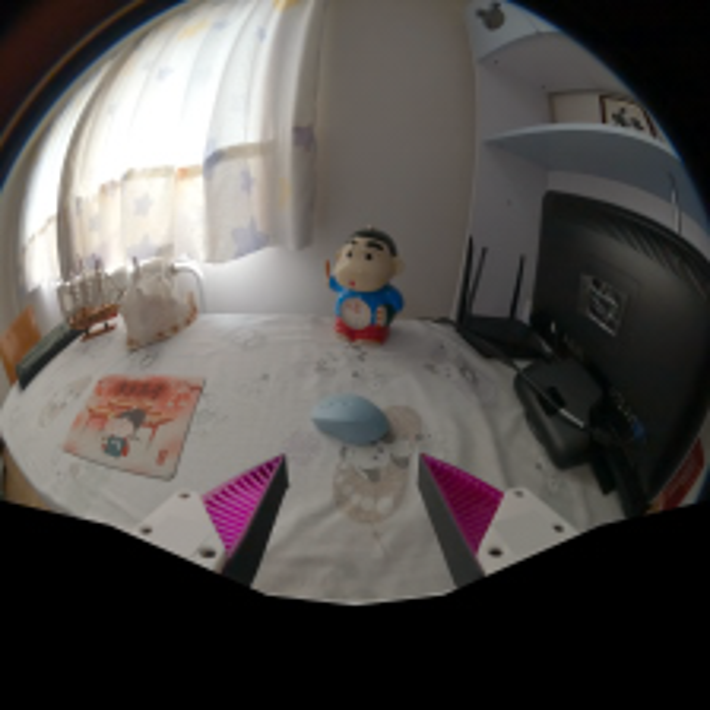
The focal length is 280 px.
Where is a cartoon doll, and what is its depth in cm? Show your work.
Location: (366, 305)
Endpoints: (364, 229), (364, 340)
Span in pixels = 340 - 229 = 111 px
True span ~ 21.1 cm
Distance from the camera = focal length * true span / span in pixels = 280 * 21.1 / 111 = 53.2 cm
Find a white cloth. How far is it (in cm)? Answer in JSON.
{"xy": [353, 527], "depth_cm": 24.4}
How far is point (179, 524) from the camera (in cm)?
6.9
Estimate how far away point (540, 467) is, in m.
0.303
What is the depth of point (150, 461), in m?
0.265
